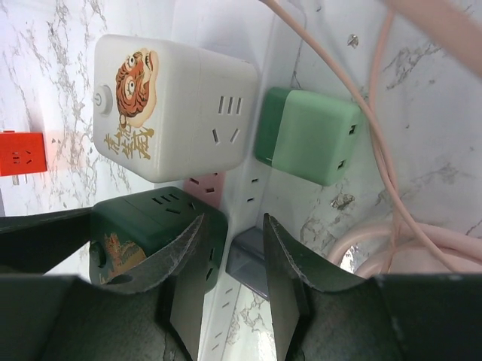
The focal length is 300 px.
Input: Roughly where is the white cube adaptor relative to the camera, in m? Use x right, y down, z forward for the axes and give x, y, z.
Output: (-0.025, -0.030, 0.113)
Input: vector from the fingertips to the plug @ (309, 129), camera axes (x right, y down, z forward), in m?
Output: (0.035, -0.045, -0.010)
